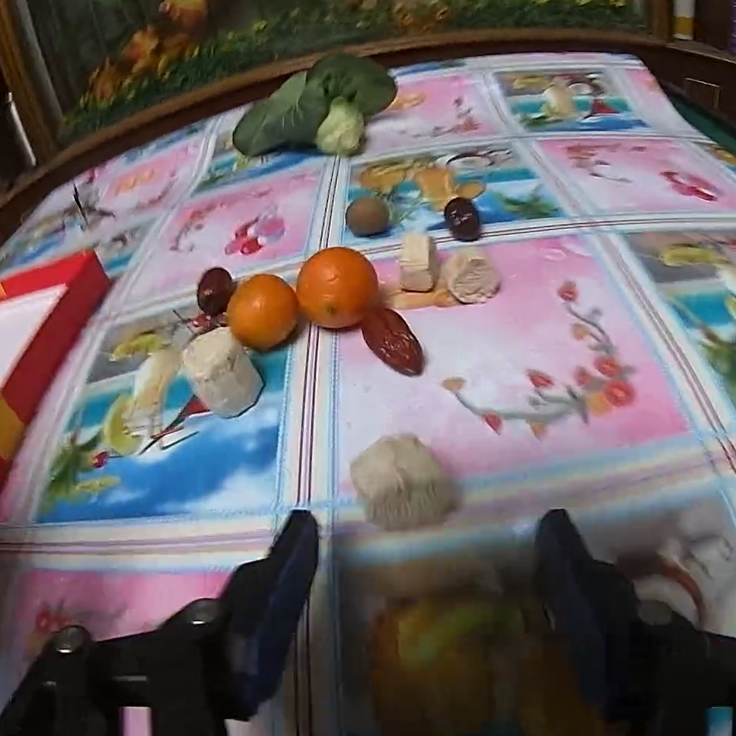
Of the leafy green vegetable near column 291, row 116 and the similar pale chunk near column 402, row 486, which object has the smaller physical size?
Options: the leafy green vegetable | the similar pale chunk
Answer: the similar pale chunk
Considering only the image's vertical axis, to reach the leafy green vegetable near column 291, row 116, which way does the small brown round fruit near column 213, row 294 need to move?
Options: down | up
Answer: up
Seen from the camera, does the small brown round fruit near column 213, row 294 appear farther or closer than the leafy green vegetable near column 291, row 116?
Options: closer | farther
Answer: closer
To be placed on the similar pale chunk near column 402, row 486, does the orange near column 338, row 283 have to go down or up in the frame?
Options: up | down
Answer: down
